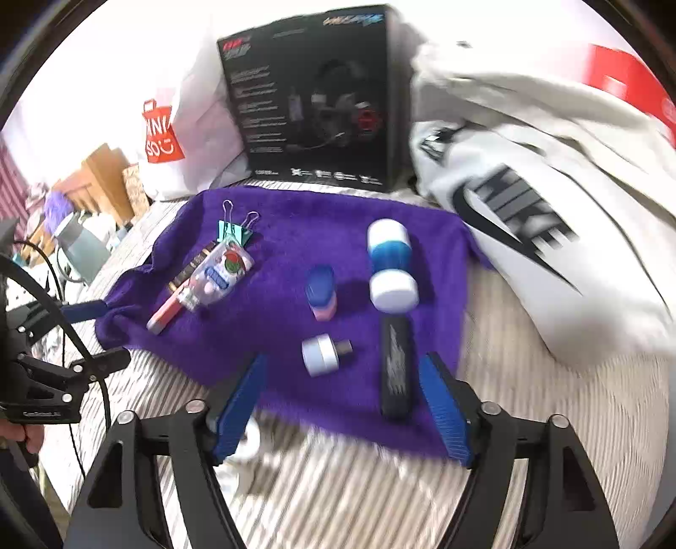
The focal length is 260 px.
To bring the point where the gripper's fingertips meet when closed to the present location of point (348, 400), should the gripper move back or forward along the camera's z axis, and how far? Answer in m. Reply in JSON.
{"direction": "forward", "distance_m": 0.046}

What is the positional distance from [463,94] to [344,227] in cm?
17.8

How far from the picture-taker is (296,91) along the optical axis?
0.230 meters

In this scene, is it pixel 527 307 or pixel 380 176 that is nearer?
pixel 527 307

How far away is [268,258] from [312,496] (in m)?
0.222

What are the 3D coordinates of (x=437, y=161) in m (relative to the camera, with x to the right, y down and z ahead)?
(0.095, -0.128, 0.230)

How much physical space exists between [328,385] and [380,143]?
253 mm

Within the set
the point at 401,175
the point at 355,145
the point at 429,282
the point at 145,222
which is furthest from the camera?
the point at 145,222

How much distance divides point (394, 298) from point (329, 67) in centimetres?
24.3

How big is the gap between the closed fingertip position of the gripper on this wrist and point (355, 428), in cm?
4.5

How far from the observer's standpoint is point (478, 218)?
0.202 m

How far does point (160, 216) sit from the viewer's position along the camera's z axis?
352 millimetres

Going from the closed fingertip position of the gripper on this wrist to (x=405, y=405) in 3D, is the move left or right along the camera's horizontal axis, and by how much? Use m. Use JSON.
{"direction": "right", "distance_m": 0.041}

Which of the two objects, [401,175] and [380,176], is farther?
[401,175]

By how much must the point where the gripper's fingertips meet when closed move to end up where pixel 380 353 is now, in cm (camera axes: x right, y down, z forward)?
(2.7, 1.4, 6.4)

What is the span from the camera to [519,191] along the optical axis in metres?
0.157

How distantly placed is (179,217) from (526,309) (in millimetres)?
400

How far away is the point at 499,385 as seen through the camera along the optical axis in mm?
170

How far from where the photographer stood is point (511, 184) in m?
0.162

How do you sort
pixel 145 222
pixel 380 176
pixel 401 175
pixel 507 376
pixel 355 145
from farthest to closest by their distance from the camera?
1. pixel 145 222
2. pixel 401 175
3. pixel 380 176
4. pixel 355 145
5. pixel 507 376

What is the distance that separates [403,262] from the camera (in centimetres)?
20.2

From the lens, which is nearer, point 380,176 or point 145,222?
point 380,176

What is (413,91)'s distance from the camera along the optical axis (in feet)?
0.628

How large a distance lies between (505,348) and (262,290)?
227 mm

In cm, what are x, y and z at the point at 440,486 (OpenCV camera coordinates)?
(6.8, 14.0, 13.2)

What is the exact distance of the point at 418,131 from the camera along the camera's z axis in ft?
0.796

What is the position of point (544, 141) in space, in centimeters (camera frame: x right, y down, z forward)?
(16.3, -11.8, 13.8)
